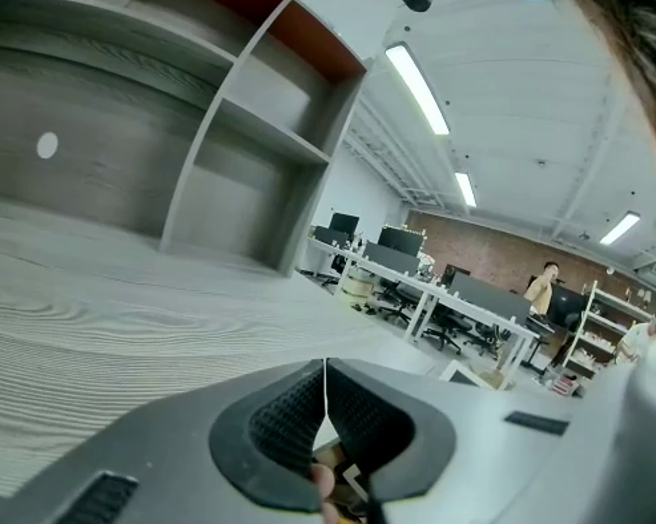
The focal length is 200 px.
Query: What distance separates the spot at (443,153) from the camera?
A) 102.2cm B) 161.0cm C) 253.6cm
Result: C
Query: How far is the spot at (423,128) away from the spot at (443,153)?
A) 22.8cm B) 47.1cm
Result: B
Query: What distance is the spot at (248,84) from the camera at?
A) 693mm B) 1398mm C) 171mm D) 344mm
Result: D
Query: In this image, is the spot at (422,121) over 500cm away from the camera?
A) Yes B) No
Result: B
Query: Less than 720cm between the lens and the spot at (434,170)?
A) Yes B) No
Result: A
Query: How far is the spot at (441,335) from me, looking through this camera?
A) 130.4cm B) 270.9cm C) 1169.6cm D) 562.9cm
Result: B
